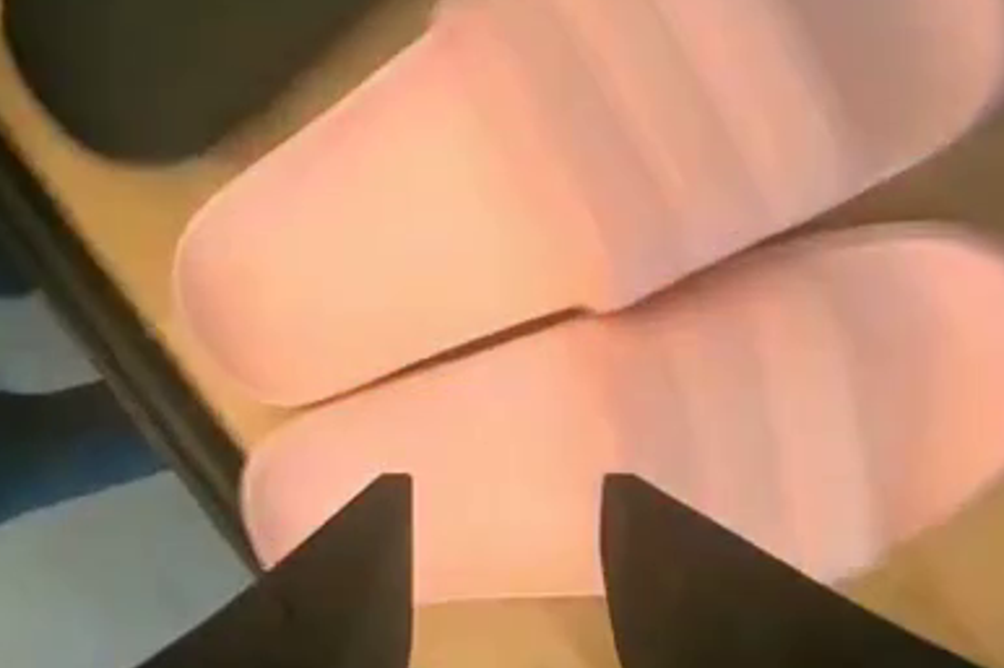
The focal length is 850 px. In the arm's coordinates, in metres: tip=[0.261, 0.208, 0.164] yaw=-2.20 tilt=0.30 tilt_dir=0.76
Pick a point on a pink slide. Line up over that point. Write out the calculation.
Pink slide: pixel (726, 55)
Going straight down, the gripper lands at: (629, 291)
Error right in the picture ≈ 0.020 m
Error up in the picture ≈ 0.062 m
Picture right, in the arm's axes = (cos(yaw), sin(yaw)) = (cos(-2.20), sin(-2.20)) = (-0.589, -0.808)
Picture up, in the arm's axes = (-sin(yaw), cos(yaw)) = (0.808, -0.589)
Move = error right × picture right + error up × picture up = 0.020 × (-0.589, -0.808) + 0.062 × (0.808, -0.589) = (0.038, -0.053) m
Goal = tip + move = (0.261, 0.208) + (0.038, -0.053) = (0.299, 0.155) m
Length of the move = √(0.038² + (-0.053)²) = 0.065 m
Lined up already (within 0.02 m)? 0.065 ≥ 0.02, so no
